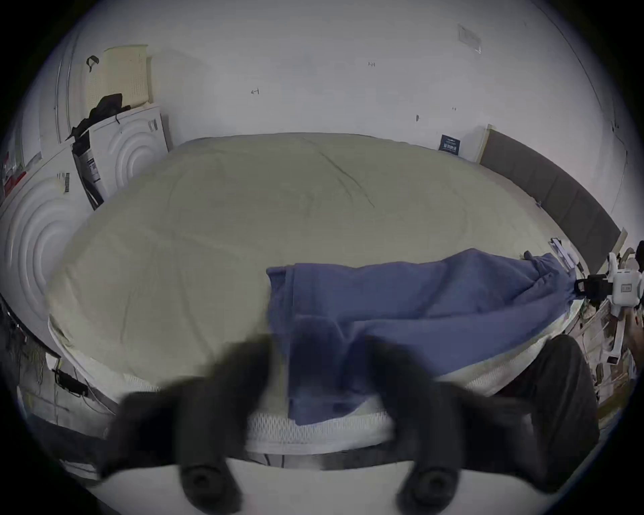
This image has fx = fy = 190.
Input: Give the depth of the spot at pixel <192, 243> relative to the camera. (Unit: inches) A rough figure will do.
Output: Close to 10in.
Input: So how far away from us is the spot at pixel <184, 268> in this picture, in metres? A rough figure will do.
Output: About 0.21m.
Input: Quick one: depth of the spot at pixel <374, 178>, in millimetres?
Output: Somewhere near 428mm.
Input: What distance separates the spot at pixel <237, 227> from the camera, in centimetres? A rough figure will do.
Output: Around 27cm.
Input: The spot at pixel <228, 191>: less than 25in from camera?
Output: yes
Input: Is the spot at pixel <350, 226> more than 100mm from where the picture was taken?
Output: yes
